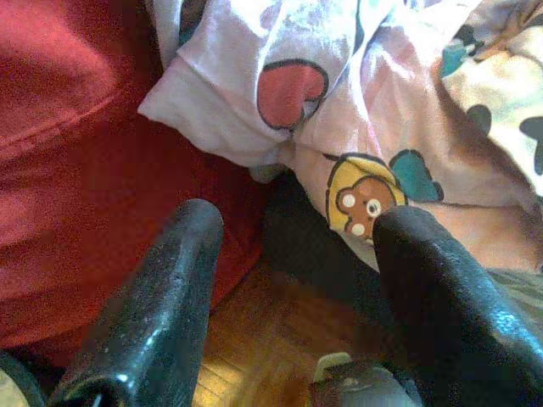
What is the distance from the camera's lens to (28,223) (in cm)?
24.0

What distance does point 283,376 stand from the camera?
543 millimetres

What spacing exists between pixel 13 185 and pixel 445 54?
1.016 feet

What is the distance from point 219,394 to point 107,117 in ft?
1.523

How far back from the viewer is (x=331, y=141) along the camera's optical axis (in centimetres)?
26.8

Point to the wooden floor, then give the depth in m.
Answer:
(254,355), 0.557 m

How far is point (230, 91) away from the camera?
23.9 centimetres

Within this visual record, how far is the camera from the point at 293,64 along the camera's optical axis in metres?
0.242

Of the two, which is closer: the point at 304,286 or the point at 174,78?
the point at 174,78

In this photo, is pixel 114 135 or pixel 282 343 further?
pixel 282 343

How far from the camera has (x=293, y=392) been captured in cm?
53.2

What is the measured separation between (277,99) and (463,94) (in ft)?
0.420

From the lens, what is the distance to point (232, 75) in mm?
233

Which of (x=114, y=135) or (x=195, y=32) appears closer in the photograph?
(x=195, y=32)

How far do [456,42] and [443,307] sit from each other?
248mm

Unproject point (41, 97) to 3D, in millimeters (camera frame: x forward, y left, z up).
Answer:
(195, 132, 60)

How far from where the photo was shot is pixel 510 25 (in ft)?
0.753

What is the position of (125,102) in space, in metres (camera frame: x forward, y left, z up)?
(0.241, 0.104, 0.071)
